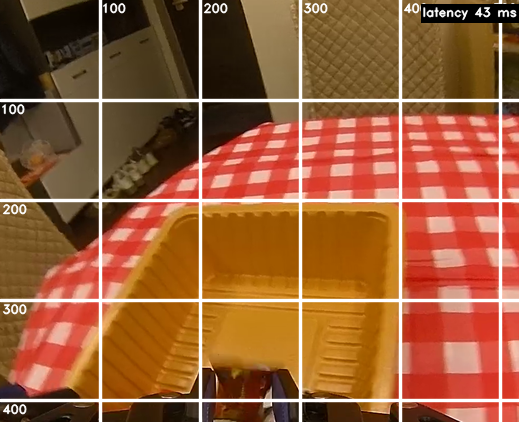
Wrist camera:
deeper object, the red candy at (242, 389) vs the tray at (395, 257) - the tray
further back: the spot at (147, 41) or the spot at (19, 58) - the spot at (147, 41)
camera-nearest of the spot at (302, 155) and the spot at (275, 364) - the spot at (275, 364)
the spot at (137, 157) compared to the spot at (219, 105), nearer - the spot at (137, 157)
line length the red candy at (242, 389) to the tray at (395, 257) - 177 mm
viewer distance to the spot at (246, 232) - 359 mm
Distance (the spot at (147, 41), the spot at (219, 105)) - 875 mm
